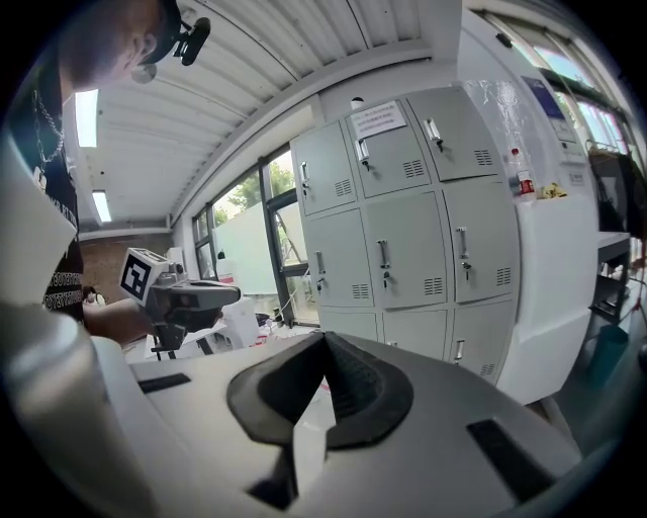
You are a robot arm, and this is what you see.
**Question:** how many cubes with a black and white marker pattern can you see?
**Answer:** Just one

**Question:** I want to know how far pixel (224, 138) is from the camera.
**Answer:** 1.58 m

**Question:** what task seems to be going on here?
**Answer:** Someone seems to be using handheld grippers near some lockers, but the exact task isn't clear.

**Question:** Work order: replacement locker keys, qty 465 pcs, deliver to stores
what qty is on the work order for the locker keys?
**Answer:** 465 pcs

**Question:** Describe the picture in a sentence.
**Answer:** A fisheye wrist-camera view of a room with a block of grey metal lockers, big windows, and a person on the left next to a handheld gripper with a black-and-white marker cube on it.

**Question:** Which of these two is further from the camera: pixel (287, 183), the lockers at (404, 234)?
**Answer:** pixel (287, 183)

